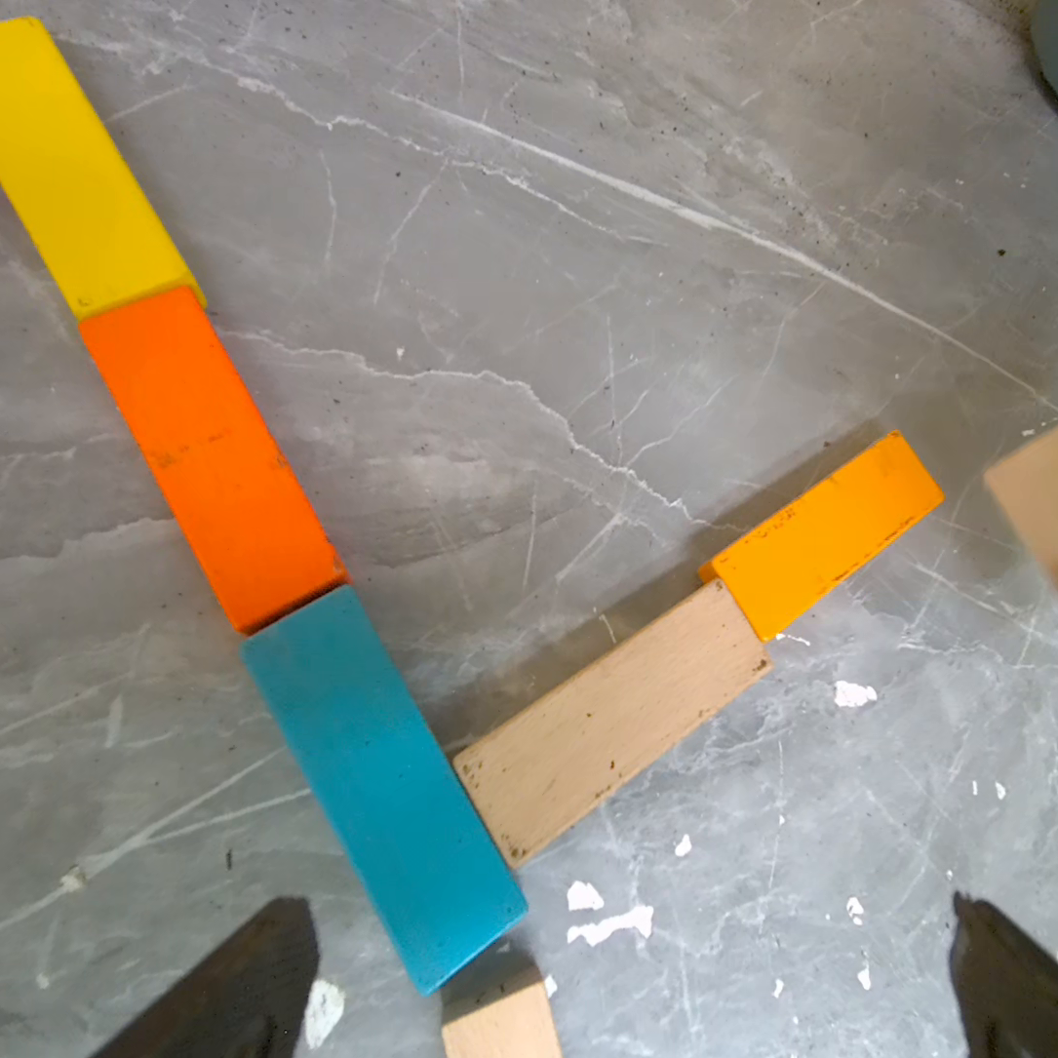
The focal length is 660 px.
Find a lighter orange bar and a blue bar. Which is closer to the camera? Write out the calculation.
Lighter orange bar: at (822, 532), depth: about 20.7 cm
Blue bar: at (383, 791), depth: about 16.0 cm
Depths: 16.0 < 20.7
Answer: blue bar
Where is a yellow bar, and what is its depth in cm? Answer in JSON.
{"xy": [59, 167], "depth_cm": 17.9}
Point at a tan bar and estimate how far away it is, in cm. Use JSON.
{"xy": [610, 720], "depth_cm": 17.7}
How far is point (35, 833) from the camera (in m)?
0.151
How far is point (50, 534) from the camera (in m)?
0.168
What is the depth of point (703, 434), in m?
0.223
